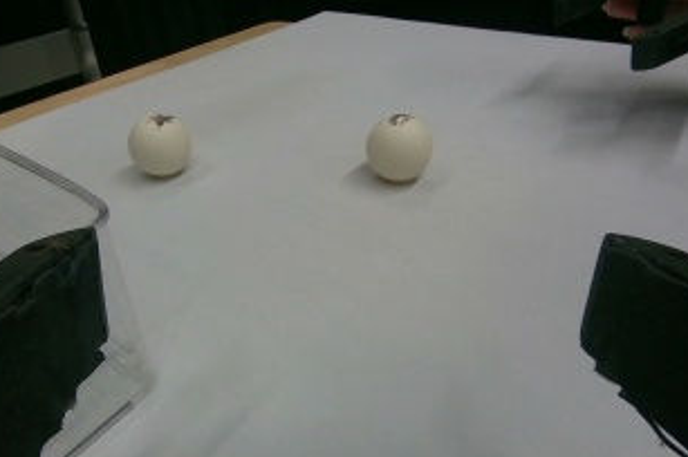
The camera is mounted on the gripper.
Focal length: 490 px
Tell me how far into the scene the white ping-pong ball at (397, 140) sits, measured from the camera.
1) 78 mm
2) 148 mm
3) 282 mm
3) 282 mm

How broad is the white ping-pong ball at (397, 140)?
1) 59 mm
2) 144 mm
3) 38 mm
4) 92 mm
3) 38 mm

